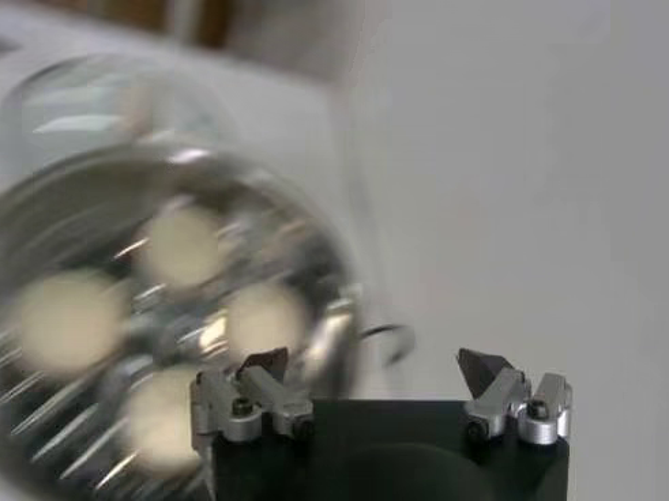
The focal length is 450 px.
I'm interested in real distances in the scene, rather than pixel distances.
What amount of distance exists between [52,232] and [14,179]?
231 millimetres

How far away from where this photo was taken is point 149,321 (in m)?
0.389

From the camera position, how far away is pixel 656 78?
13.10 inches

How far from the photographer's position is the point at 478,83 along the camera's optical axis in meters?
0.523

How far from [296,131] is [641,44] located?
0.545 m

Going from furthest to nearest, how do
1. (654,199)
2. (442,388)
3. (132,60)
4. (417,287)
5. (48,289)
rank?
(132,60) → (417,287) → (442,388) → (48,289) → (654,199)

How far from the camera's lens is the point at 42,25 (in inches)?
26.88

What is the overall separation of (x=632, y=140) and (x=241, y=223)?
36.1 cm

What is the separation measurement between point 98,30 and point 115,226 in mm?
476

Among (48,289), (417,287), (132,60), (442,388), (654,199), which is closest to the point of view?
(654,199)

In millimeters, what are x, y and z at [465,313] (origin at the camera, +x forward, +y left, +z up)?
(510, -152, -73)

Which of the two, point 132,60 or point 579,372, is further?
point 132,60

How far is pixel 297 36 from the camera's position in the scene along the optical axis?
1.121 m

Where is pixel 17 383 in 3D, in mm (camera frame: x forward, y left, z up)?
(329, 229, -96)

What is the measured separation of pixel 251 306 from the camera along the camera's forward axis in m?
0.392

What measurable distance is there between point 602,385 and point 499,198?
212 mm

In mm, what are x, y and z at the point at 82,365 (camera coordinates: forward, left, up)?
(352, 195, -89)

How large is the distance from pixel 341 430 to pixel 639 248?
30.7 centimetres

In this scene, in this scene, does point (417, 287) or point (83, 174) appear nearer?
point (83, 174)

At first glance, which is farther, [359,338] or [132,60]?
[132,60]

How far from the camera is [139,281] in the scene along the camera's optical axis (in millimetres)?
403

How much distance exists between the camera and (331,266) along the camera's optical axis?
414mm

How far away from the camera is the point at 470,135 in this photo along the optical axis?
530mm
